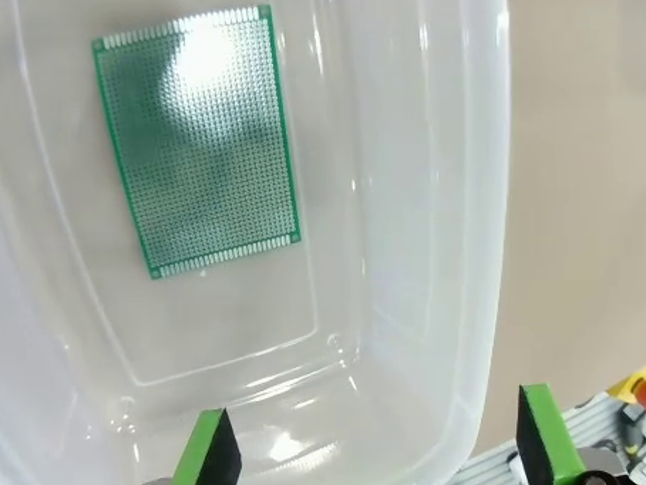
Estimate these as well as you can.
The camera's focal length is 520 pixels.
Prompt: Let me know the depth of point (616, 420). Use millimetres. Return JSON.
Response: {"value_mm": 809}

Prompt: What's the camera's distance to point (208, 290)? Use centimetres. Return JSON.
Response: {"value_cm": 27.0}

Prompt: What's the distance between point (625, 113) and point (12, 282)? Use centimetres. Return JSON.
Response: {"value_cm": 40.2}

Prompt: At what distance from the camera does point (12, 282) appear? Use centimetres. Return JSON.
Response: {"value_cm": 22.6}

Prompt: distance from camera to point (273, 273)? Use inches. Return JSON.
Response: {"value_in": 11.0}

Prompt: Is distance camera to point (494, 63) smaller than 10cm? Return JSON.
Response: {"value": false}

